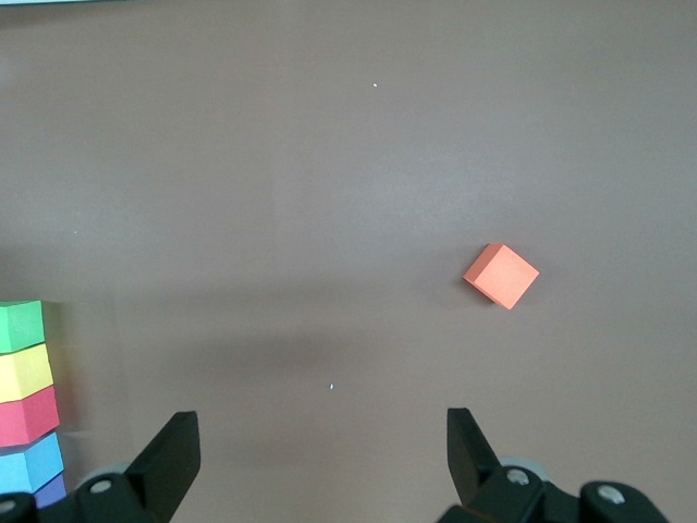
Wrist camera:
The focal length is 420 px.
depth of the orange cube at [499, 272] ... 531 millimetres
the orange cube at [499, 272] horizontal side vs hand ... Right
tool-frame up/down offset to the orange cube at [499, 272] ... Up by 5 millimetres
